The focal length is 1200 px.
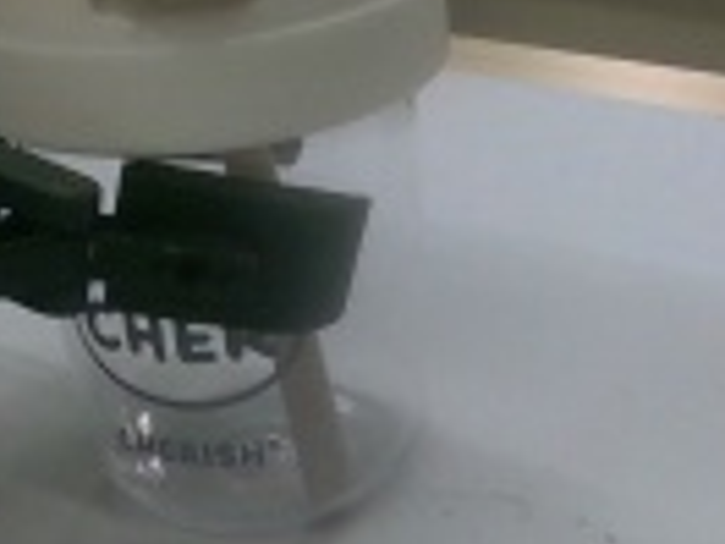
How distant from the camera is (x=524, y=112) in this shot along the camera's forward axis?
427 mm

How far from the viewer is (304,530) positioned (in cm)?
23.1

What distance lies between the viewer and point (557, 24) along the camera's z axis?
5.218ft

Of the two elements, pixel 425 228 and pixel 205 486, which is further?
pixel 425 228

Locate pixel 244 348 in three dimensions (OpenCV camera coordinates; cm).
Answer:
(-2.0, 1.3, 20.0)

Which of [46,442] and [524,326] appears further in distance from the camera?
[524,326]

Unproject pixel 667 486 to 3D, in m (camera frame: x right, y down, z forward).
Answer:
(0.061, 0.043, 0.237)

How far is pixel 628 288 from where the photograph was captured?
0.310 metres

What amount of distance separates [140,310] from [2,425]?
10.8 centimetres

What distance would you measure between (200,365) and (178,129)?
44mm

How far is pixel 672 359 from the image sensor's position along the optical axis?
27.8 cm

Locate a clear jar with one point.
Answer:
(233,370)

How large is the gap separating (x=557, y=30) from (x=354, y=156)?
4.768 ft

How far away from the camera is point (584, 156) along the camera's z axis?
0.390m

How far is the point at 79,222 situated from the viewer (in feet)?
0.564

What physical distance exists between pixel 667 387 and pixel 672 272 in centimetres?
5.7

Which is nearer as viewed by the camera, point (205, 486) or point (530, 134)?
point (205, 486)

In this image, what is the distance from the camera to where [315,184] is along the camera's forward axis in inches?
7.47
